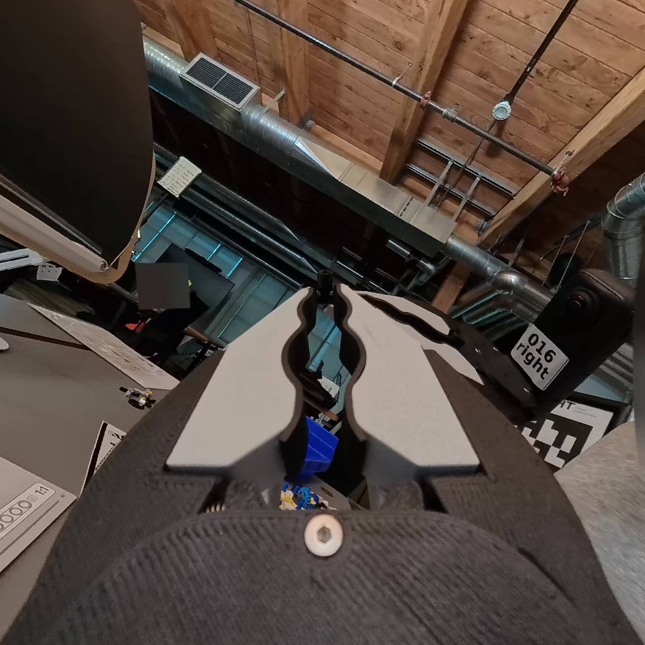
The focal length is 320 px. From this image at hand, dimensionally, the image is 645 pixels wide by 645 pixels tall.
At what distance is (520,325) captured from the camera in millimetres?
3253

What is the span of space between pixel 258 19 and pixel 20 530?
160.98 inches

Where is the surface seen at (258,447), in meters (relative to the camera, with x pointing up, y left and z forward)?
(-0.027, 0.014, 0.068)

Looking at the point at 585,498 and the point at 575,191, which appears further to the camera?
the point at 575,191

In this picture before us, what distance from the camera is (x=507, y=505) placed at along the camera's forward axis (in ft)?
0.189

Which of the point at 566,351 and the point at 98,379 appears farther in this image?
the point at 98,379

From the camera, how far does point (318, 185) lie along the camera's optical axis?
3196 millimetres

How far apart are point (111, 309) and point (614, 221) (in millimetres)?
3426

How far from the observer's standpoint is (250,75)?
3620 mm

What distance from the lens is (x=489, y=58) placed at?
2.176 metres

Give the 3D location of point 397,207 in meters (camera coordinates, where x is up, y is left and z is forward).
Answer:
(1.061, -0.692, 2.886)

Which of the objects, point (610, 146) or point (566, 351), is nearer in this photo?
point (566, 351)

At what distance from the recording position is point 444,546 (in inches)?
1.92

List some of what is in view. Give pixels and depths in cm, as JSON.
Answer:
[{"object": "small Lego assembly", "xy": [138, 396], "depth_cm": 50.3}, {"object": "thin black Lego rod", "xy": [322, 290], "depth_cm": 14.0}]

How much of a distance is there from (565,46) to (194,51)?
3425 millimetres

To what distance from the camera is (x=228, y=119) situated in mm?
3064

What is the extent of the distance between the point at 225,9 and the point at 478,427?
4413 mm

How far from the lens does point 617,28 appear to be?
1713mm
